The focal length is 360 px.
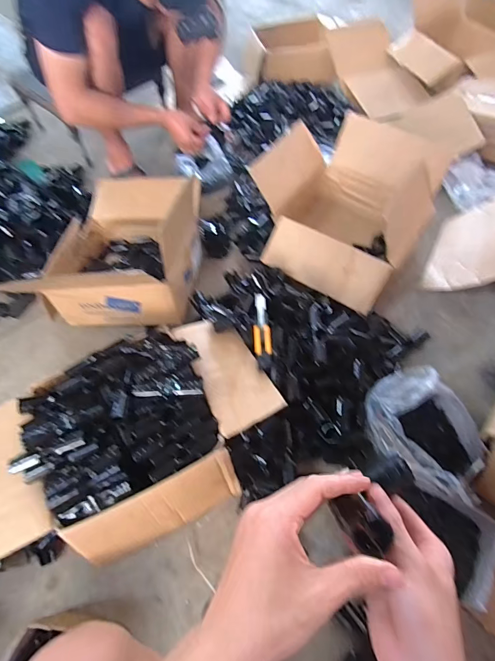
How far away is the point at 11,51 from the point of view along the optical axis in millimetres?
2096

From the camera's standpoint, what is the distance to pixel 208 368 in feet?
2.413

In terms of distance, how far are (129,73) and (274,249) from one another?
0.966m

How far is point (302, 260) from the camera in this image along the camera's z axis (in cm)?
94.6

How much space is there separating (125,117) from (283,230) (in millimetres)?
559

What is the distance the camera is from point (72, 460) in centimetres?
61.5

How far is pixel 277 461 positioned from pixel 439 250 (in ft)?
2.622

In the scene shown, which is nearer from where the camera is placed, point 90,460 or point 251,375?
point 90,460

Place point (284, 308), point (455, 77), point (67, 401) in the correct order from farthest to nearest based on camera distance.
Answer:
1. point (455, 77)
2. point (284, 308)
3. point (67, 401)

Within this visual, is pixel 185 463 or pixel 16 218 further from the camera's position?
pixel 16 218

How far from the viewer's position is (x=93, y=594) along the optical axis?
65.9cm

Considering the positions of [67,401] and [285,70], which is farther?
[285,70]

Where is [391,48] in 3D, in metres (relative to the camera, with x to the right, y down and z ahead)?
(0.666, -1.302, 1.670)

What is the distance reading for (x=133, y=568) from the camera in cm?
67.6

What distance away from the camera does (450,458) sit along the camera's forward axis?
73.7 centimetres

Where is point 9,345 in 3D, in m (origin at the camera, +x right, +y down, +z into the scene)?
(-0.623, 0.039, 0.943)

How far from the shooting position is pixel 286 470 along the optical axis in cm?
71.5

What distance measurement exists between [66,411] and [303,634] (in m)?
0.564

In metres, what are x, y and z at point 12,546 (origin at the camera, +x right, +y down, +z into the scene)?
(-0.390, 0.358, 0.599)

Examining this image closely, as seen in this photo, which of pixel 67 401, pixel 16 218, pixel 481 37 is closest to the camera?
pixel 67 401

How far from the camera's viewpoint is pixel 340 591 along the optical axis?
24.2 centimetres

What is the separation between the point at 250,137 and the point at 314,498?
1430mm

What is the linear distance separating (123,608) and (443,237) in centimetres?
123.1
